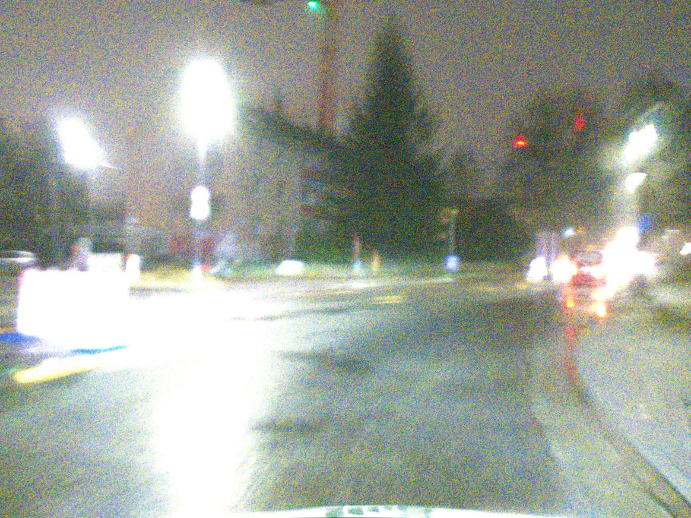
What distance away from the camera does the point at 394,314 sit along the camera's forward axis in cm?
1640

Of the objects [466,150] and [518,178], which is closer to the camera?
[518,178]

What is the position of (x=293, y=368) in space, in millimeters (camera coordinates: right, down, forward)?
(-647, 1310, 8747)

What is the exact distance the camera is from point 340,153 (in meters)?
54.8

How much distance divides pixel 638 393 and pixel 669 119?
34.2m

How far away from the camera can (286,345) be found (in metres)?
11.0

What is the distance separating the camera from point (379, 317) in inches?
626

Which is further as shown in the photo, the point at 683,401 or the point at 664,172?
the point at 664,172

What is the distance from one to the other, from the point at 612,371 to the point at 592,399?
1.95m

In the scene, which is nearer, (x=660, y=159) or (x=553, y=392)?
(x=553, y=392)

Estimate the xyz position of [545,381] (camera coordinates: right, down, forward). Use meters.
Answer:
(2.42, 1.41, 8.45)

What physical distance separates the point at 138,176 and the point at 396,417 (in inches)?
1823

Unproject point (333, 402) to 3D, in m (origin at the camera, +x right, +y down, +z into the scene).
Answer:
(-0.12, 1.34, 6.87)

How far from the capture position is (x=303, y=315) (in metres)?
15.6

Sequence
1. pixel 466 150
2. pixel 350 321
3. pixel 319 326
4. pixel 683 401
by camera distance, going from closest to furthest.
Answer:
pixel 683 401
pixel 319 326
pixel 350 321
pixel 466 150

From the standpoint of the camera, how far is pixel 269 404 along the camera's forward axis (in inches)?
264

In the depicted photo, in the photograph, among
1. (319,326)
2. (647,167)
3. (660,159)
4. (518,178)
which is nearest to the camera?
(319,326)

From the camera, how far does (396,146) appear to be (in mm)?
53407

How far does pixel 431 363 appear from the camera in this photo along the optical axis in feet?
31.1

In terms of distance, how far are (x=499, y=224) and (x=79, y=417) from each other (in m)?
74.2

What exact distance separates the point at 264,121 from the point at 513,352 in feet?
139

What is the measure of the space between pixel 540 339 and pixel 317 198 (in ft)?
149

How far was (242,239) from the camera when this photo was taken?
46802 millimetres
